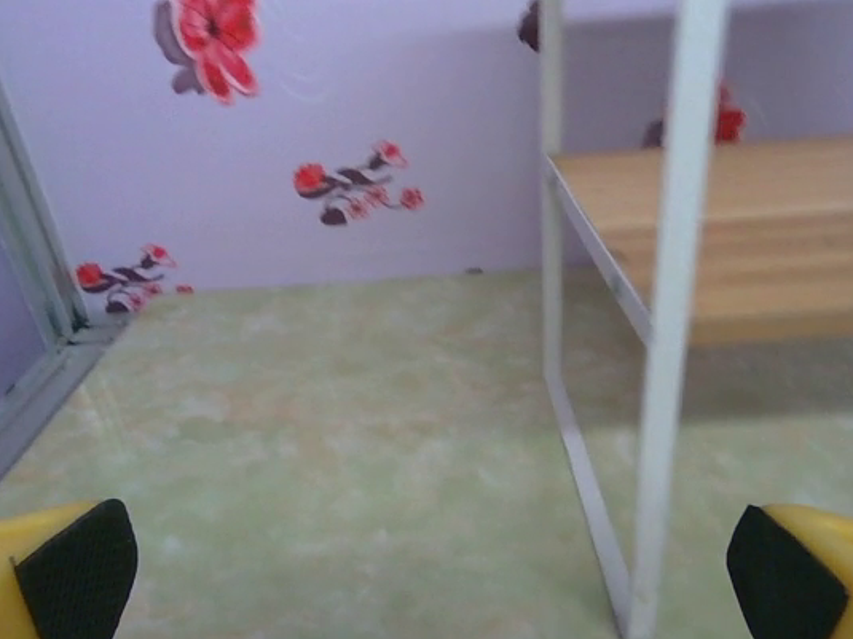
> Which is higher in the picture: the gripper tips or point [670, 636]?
In the picture, the gripper tips appear higher than point [670, 636].
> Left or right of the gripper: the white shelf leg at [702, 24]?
Right!
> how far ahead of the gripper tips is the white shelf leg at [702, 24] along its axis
Still 10.2 centimeters.
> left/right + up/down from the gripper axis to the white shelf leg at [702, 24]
Shift 6.6 centimeters right and 5.7 centimeters up.
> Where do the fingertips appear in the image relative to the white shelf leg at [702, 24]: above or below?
In the image, the fingertips are below the white shelf leg at [702, 24].
